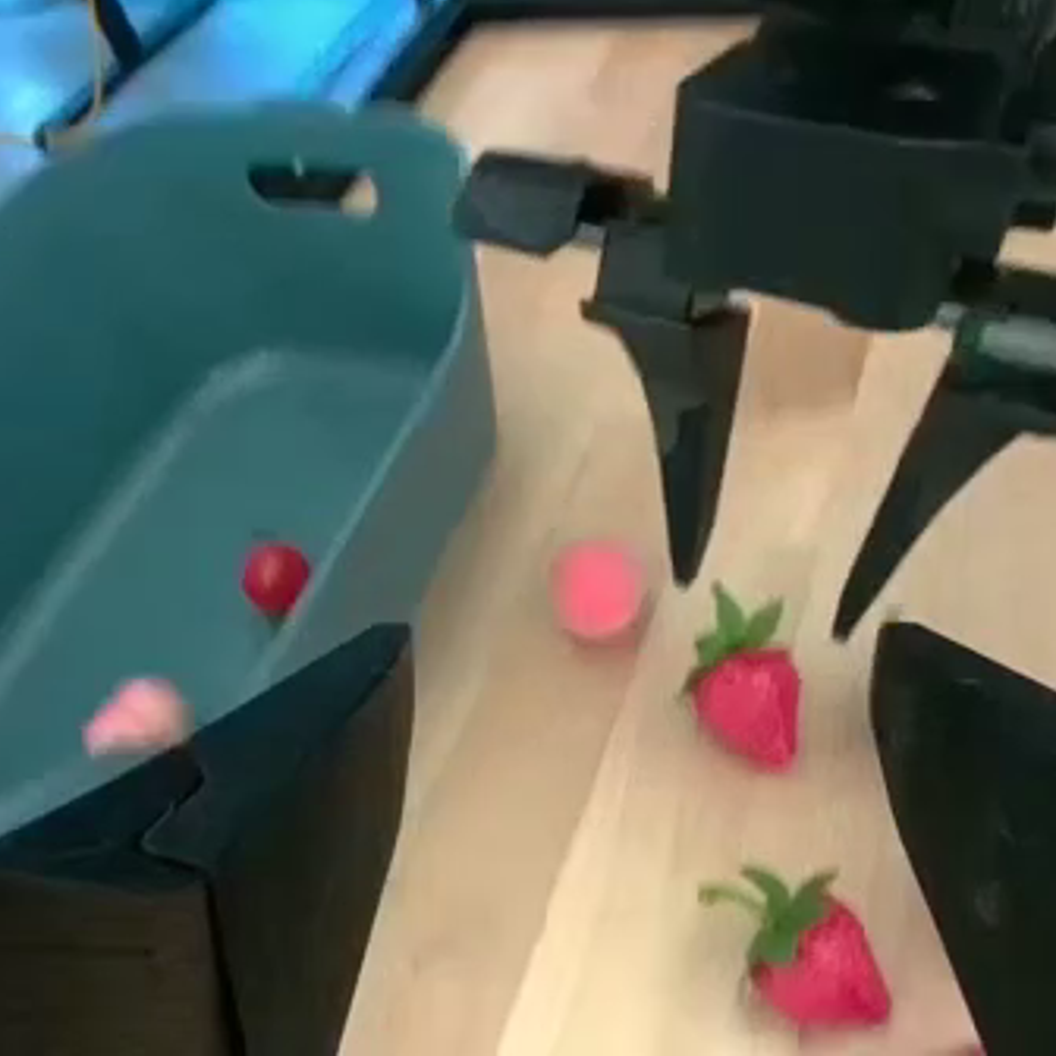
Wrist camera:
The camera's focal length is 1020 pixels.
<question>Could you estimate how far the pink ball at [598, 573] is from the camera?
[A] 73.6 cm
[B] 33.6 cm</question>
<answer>B</answer>
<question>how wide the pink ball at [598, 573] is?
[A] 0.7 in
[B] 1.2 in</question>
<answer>B</answer>
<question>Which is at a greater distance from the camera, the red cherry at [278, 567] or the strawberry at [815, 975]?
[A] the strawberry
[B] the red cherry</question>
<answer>B</answer>
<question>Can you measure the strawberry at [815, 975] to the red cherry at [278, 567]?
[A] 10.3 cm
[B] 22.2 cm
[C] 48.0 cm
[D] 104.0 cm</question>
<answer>B</answer>
